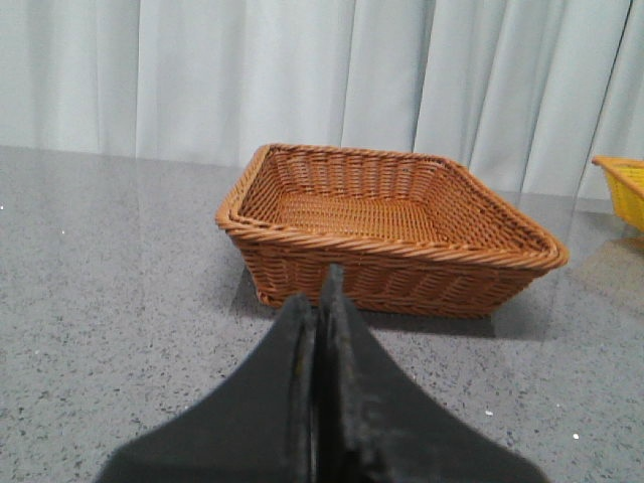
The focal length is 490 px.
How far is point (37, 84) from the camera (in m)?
0.738
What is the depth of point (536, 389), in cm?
29.2
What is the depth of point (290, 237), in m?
0.306
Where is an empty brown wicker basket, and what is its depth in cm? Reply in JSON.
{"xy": [387, 264], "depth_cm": 31.9}
